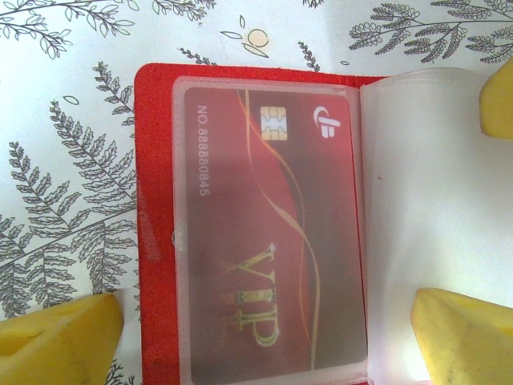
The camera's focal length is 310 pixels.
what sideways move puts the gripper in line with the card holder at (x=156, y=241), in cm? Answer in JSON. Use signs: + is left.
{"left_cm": 3.1}
